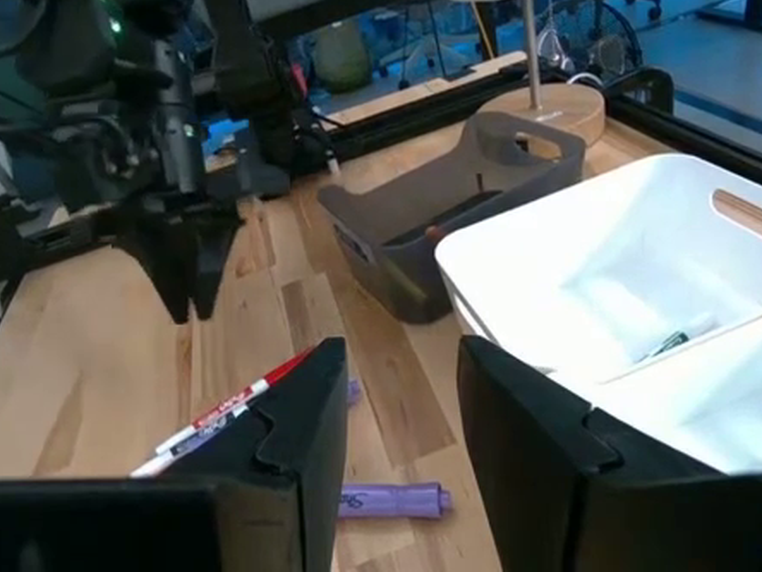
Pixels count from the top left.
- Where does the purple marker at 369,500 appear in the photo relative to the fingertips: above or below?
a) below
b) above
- a) below
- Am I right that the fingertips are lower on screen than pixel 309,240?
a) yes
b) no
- a) yes
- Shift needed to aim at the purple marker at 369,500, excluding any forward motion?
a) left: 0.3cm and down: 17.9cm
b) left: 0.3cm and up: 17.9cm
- a) left: 0.3cm and down: 17.9cm
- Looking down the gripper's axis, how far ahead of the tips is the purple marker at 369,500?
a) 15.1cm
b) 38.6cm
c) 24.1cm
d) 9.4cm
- a) 15.1cm
